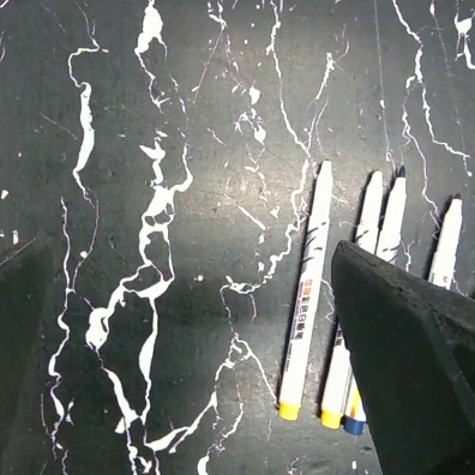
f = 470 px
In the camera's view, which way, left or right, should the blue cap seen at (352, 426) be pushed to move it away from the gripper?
Right.

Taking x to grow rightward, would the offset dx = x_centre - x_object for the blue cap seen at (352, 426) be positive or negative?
Negative.

